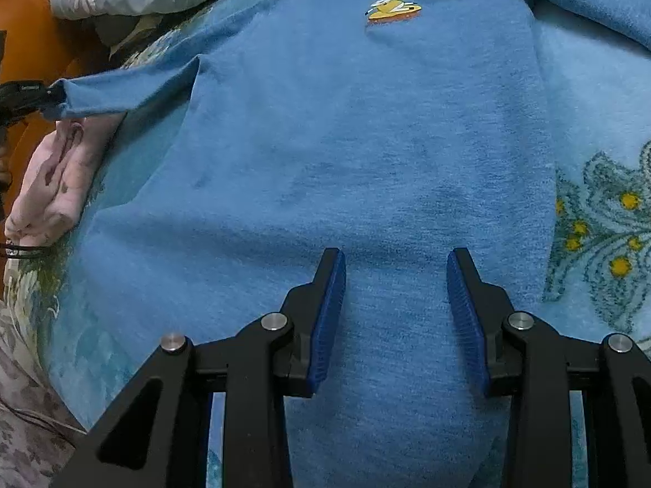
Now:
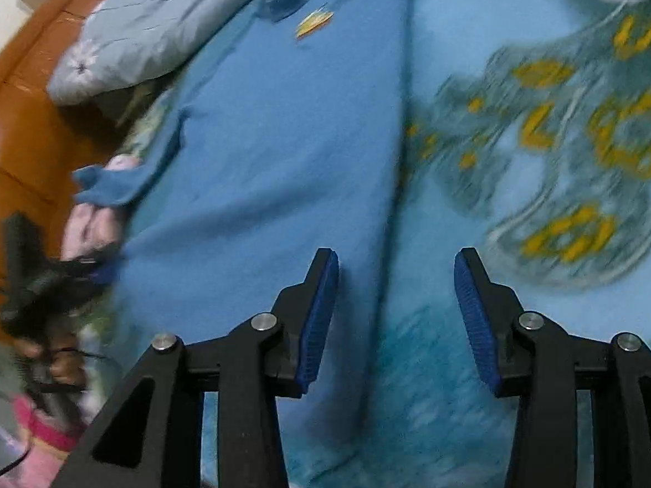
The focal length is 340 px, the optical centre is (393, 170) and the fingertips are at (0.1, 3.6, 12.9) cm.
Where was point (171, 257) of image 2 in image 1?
[157, 255]
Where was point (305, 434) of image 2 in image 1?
out of view
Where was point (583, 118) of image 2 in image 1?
out of view
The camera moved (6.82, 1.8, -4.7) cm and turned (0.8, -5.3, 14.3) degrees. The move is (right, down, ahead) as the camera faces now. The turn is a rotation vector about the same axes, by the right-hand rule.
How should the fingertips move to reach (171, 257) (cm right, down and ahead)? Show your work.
Match in image 1: (157, 255)
Lens distortion: too large to triangulate
Depth ≈ 22.7 cm
Right of the camera ≈ -18.1 cm
Down from the camera ≈ 7.1 cm
Offset = (right, down, depth) − fingertips = (-18.1, 7.1, 22.7) − (0.1, 3.6, 12.9) = (-18.2, 3.5, 9.8) cm
Would the fingertips close on that exact spot? no
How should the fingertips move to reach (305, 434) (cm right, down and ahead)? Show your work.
Match in image 1: out of view, so can't triangulate
Depth ≈ 11.3 cm
Right of the camera ≈ -3.9 cm
Down from the camera ≈ 11.7 cm
Offset = (right, down, depth) − fingertips = (-3.9, 11.7, 11.3) − (0.1, 3.6, 12.9) = (-4.0, 8.1, -1.6) cm
Would the fingertips close on that exact spot? no
